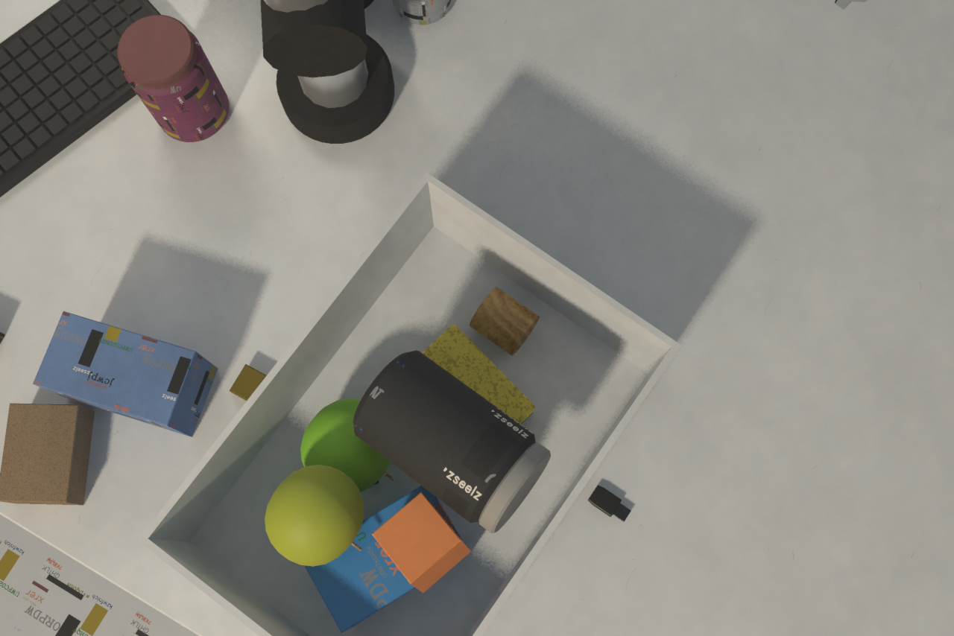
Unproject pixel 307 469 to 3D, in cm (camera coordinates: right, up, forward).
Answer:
(-13.5, -12.0, 79.1)

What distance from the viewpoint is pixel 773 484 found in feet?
2.98

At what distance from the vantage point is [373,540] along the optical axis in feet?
2.71

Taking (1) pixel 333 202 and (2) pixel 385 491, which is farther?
(1) pixel 333 202

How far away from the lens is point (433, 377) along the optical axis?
78.4cm

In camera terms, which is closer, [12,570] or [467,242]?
[467,242]

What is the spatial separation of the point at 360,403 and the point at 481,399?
9.5 centimetres

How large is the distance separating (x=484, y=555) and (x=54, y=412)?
1.319 feet

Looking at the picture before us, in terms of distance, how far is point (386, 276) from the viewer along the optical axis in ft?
3.04

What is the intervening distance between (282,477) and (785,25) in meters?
0.67

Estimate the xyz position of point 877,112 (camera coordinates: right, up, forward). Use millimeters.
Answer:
(401, 206, 998)

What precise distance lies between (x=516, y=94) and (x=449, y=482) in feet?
1.41

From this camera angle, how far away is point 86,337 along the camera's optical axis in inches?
33.95

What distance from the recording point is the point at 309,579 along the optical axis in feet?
2.90

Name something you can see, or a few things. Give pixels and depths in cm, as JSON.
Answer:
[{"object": "block", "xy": [421, 543], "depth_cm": 77.1}]

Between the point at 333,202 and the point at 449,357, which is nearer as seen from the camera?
the point at 449,357

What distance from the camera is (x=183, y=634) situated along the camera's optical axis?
168.2 centimetres

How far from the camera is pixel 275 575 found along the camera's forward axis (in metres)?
0.89
